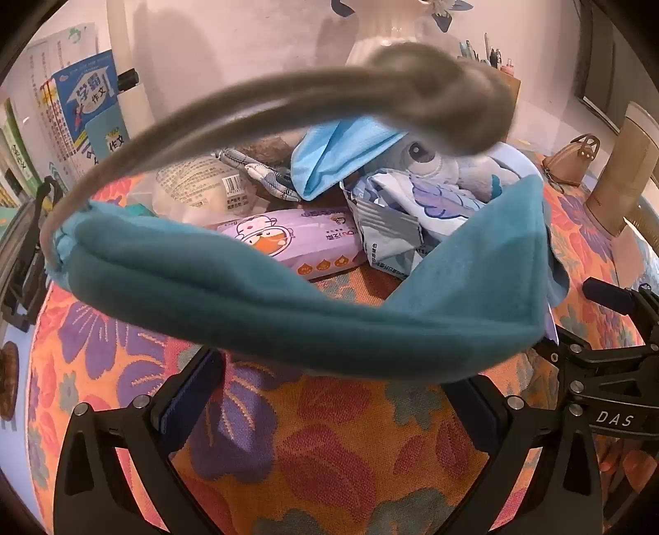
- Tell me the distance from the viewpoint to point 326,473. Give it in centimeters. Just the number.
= 8.0
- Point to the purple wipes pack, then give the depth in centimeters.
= 288,243, 12.5 centimetres
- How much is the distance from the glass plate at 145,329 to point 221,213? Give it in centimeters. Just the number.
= Not in frame.
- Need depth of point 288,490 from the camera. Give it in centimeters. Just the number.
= 7.4
